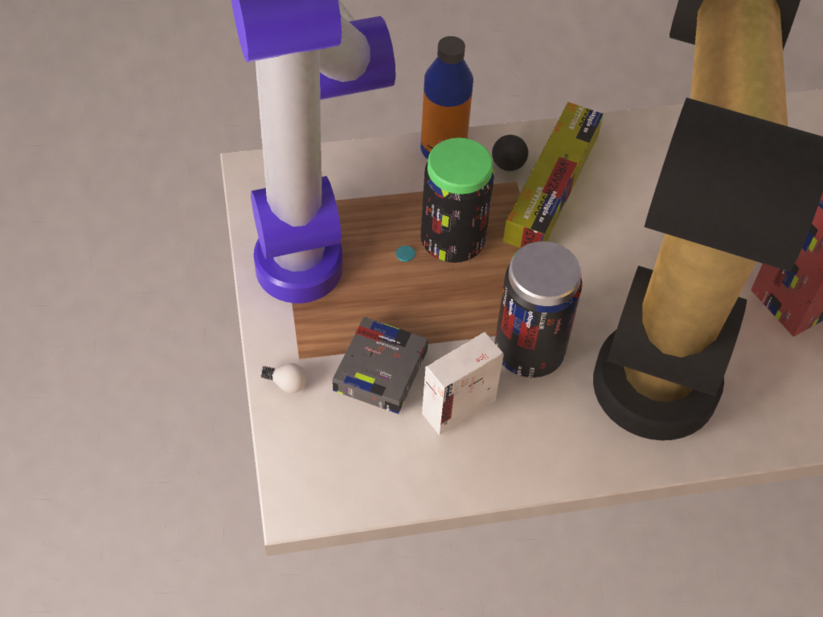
Question: Is the jar near (456, 199) in excess of 3m from the lens?
1) Yes
2) No
Answer: 2

Question: Which is farther out, the coin near (405, 253) or the box near (461, 382)?
1) the box
2) the coin
Answer: 2

Question: How far is it from the jar near (456, 199) over to the box near (461, 382)?
1) 0.21m
2) 0.15m
3) 0.10m
Answer: 1

